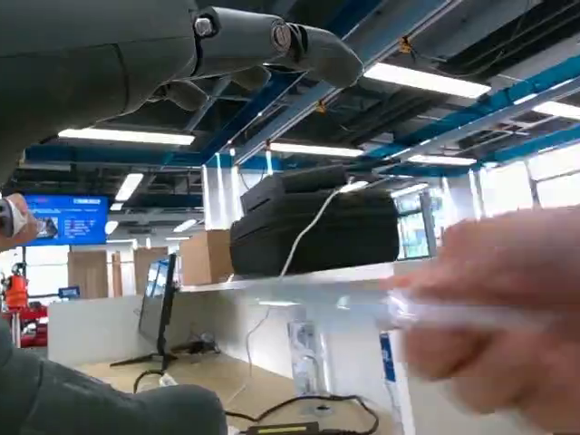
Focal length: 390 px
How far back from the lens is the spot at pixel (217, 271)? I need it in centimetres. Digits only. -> 78.5
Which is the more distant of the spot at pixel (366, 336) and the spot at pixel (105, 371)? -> spot at pixel (105, 371)
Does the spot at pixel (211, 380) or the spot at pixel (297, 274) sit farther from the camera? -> spot at pixel (211, 380)
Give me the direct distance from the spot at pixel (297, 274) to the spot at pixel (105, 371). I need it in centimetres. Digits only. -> 88.0
